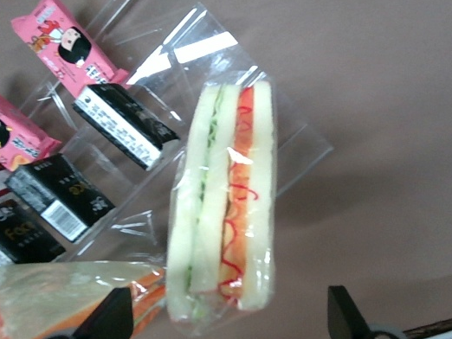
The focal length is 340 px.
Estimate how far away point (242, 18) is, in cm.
35.9
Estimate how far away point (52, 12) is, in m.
0.306
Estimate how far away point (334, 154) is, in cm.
38.8
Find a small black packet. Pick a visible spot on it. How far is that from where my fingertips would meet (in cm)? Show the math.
Where the fingertips would meet: at (233, 289), depth ≈ 15.5 cm
Small black packet: at (48, 183), depth ≈ 26.9 cm
Ahead = object depth − fingertip depth = 26.9 − 15.5 = 11.4 cm
Right of the fingertips ≈ -15.7 cm
Down from the fingertips ≈ -4.6 cm
Straight-line distance = √(ahead² + right² + down²) = √(11.4² + (-15.7)² + (-4.6)²) = 19.9 cm
